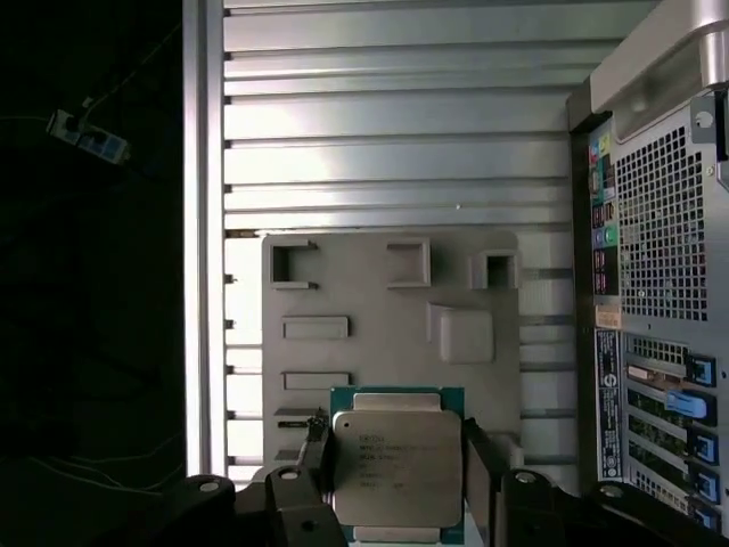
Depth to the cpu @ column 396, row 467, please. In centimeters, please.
Roughly 14.9 cm from the viewpoint.
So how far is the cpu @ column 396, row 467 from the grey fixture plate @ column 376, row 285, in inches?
I'd say 9.5 in.
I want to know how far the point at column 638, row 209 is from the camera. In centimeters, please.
That's 30.0 cm.
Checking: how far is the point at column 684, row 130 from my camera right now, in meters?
Somewhere near 0.256 m.
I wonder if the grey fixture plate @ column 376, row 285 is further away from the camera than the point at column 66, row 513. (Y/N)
N.
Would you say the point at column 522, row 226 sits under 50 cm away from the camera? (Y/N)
Y.
